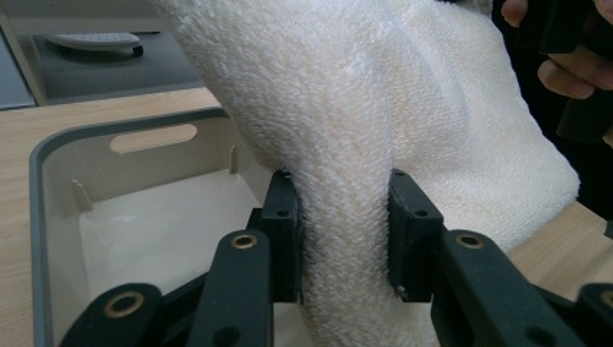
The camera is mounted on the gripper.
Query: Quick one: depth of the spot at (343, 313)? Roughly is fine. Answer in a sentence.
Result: The depth is 8 centimetres.
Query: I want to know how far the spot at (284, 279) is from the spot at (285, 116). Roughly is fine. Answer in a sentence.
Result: They're about 4 centimetres apart.
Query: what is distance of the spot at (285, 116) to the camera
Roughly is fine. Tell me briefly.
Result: Depth: 8 centimetres.
